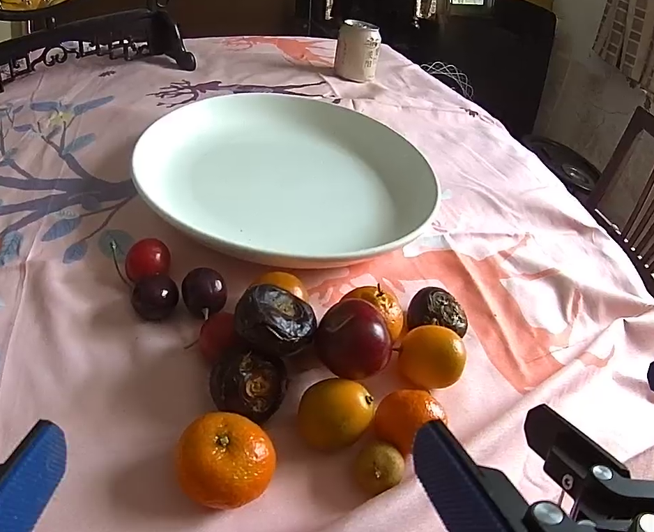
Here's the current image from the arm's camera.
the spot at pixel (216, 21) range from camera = 111.0 cm
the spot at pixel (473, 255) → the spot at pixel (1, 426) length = 35.4 cm
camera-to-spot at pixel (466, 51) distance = 130.6 cm
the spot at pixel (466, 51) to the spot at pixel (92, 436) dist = 153.1 cm
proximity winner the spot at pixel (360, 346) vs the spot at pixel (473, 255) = the spot at pixel (360, 346)
